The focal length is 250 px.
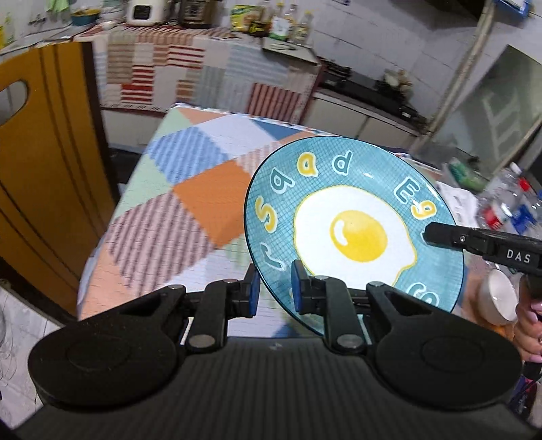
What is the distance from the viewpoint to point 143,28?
36.21 inches

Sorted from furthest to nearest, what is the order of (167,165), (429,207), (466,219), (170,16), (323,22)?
(323,22) > (170,16) > (466,219) > (167,165) > (429,207)

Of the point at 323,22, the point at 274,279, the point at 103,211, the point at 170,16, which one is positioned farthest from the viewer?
the point at 323,22

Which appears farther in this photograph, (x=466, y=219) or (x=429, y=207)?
(x=466, y=219)

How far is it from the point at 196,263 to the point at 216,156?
0.20 metres

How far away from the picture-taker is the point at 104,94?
1.04 m

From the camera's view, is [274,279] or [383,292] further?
[274,279]

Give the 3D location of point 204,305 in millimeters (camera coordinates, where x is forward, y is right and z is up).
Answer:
(81, -24, -33)

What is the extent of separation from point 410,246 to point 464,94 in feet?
4.03

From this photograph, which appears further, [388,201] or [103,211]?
[103,211]

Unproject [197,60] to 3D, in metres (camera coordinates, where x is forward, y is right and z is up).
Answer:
(1.000, -0.358, 0.694)

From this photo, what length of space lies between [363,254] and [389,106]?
1376 mm

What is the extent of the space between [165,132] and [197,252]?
10.05 inches

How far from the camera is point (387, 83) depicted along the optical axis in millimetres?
1311

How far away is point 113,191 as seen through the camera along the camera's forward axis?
514mm

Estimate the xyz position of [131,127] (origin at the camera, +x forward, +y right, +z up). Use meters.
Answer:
(1.220, -0.807, 0.460)

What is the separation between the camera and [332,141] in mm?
225

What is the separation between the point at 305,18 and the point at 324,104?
1.950 ft

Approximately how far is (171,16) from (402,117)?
1476mm

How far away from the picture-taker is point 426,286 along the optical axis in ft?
0.56

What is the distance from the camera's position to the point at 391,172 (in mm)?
221

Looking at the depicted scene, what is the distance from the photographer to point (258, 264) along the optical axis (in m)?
0.15

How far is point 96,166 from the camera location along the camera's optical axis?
17.00 inches
